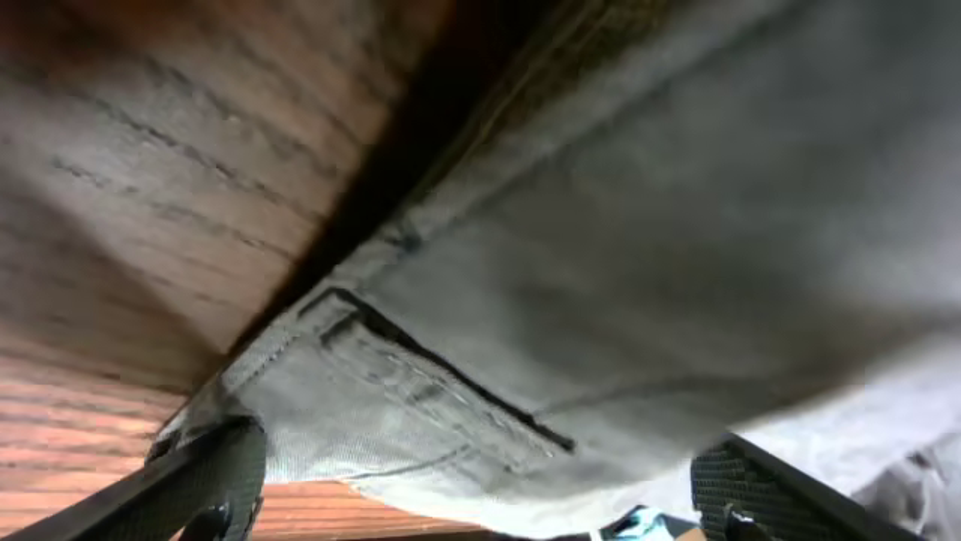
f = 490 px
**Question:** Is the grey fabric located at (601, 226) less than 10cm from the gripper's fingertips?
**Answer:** Yes.

